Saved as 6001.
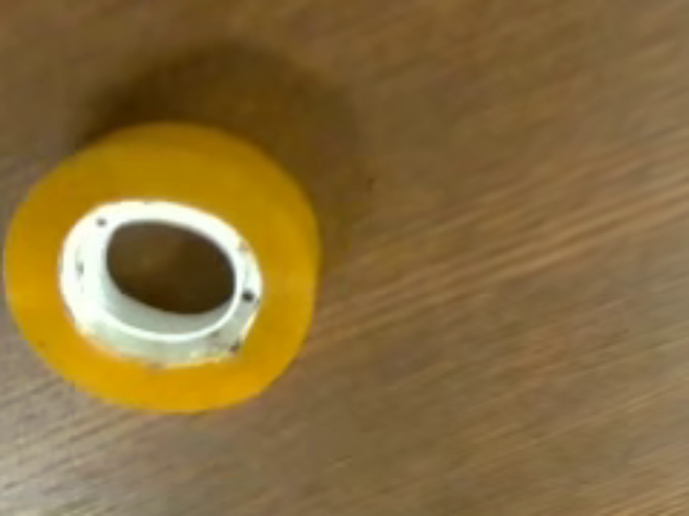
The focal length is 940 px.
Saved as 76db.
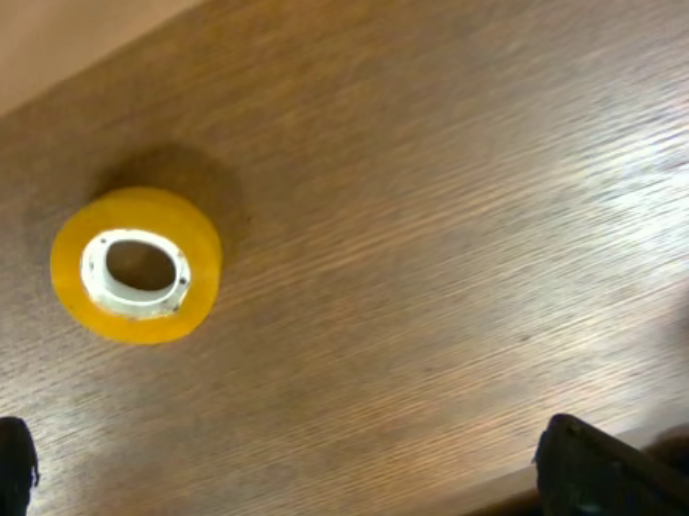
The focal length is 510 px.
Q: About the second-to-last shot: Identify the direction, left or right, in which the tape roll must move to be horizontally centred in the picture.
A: right
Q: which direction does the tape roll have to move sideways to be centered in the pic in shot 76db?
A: right
